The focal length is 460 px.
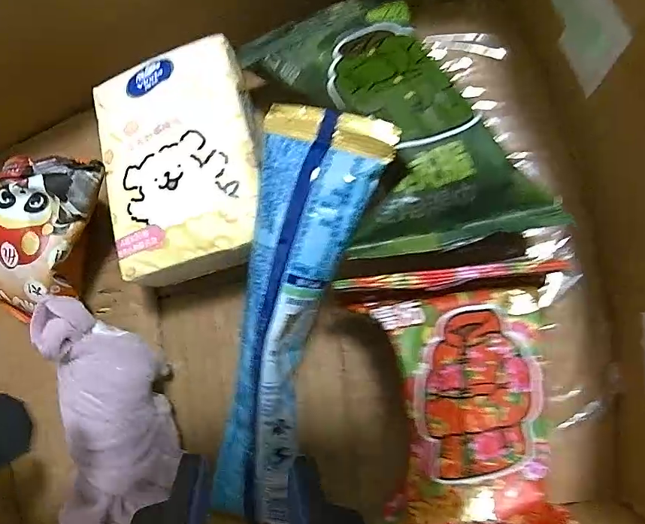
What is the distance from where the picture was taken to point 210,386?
0.174 m

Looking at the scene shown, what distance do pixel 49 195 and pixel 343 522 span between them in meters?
0.158

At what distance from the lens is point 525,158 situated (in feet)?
0.554

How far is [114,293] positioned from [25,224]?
0.049 m

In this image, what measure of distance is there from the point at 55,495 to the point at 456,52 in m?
0.278

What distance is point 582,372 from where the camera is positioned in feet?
0.505

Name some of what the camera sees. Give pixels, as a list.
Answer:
- green bag [430, 141]
- blue snack packet [295, 292]

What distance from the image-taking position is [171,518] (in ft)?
0.259

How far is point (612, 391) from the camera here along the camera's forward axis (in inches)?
5.92

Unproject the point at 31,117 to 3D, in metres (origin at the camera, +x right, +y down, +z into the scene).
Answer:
(-0.142, -0.081, 0.196)

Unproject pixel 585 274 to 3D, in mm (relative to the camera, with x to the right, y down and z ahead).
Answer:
(101, 0, 159)

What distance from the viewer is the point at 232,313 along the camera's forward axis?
17.7 centimetres

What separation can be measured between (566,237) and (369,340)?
0.087 meters

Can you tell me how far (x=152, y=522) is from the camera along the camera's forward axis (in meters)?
0.078

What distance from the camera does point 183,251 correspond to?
0.482 ft
